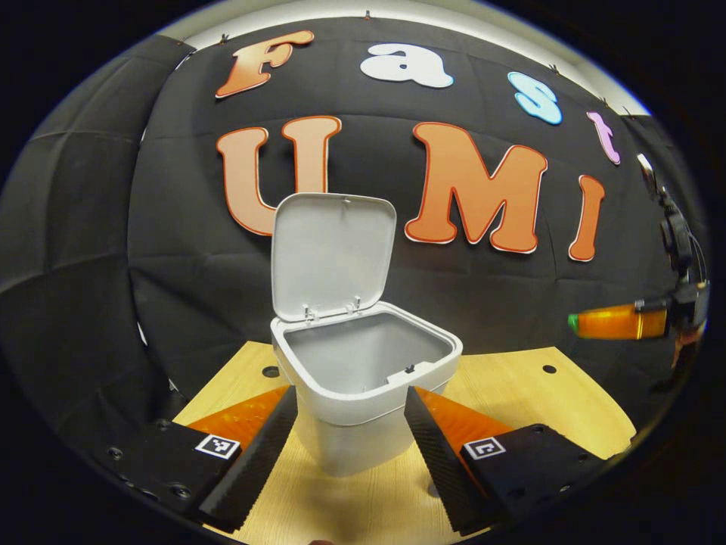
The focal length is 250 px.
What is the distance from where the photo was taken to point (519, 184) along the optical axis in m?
0.47

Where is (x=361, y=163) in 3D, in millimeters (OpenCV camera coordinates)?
(0, -268, 480)

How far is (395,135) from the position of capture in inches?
17.95

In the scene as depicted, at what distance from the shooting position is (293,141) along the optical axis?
454mm

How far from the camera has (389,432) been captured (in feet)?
0.84

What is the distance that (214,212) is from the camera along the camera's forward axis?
0.52 m

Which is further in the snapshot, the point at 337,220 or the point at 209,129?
the point at 209,129

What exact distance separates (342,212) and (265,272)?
331mm

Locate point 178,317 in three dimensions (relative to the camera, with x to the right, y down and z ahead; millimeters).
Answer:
(-556, 151, 565)

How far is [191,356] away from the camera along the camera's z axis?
610 mm

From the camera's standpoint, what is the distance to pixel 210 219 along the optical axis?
52.0 cm

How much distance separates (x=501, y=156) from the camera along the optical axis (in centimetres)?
45.6

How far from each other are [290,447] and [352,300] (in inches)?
14.94

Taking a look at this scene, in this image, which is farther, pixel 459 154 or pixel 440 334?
pixel 459 154

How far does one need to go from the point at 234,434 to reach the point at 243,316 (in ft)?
2.12

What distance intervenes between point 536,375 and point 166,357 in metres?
1.20

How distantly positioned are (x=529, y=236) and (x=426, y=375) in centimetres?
50.9

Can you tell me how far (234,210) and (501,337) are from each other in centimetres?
86.1

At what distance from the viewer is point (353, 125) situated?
45.1cm

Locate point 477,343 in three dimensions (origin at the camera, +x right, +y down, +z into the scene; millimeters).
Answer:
(354, 242, 657)

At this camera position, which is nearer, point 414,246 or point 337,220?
point 337,220
